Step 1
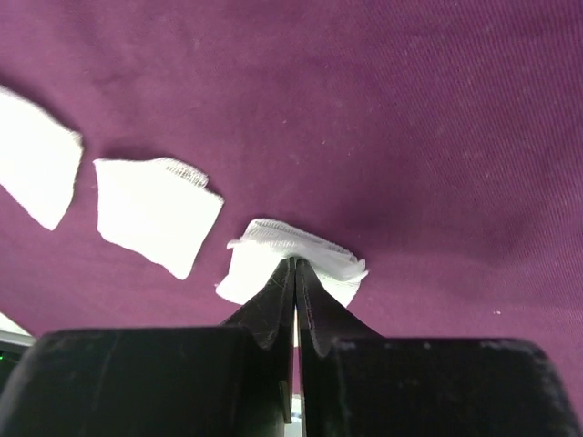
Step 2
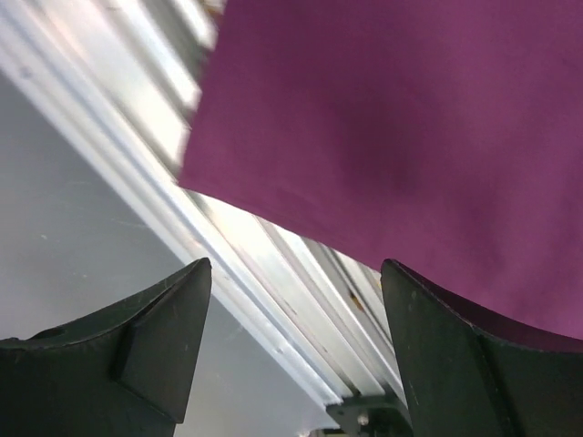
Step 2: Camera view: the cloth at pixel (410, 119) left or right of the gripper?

Right.

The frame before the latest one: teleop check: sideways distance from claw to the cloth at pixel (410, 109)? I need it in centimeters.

Right by 3.0cm.

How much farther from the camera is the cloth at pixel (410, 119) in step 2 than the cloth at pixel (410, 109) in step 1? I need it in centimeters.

6.2cm.

